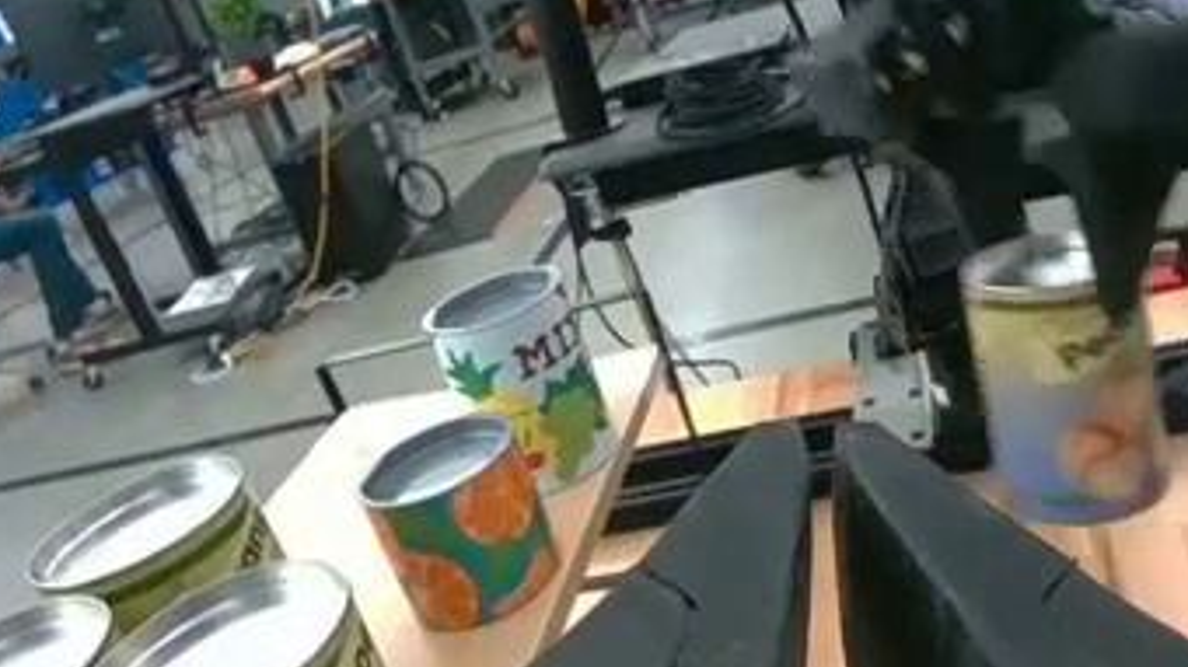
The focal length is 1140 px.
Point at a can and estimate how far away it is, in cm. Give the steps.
Pixel: (1074, 375)
Edge pixels: (1044, 236), (1087, 526)
Apparent size = sqrt((1087 - 1044)^2 + (526 - 236)^2) = 293 px
Real size: about 11.5 cm
Depth = focal length * real size / apparent size = 1140 * 11.5 / 293 = 44.7 cm
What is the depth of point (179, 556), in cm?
33.9
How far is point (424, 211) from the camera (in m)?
4.829
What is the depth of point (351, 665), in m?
0.269
